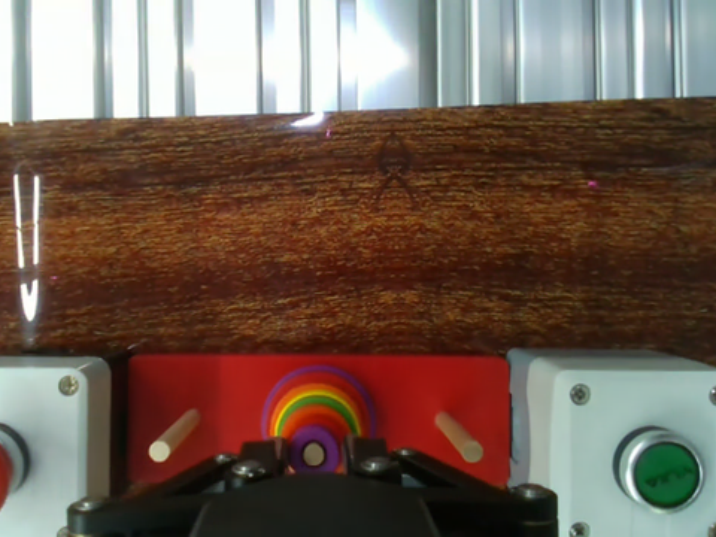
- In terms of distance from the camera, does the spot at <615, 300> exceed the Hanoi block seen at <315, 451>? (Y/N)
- Y
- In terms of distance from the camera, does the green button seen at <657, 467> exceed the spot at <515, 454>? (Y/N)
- N
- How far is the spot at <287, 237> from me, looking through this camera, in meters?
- approx. 0.328m
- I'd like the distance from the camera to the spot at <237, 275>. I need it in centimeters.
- approx. 32.7cm
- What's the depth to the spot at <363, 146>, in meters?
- approx. 0.330m
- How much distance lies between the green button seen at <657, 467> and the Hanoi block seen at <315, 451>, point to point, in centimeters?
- approx. 12.3cm
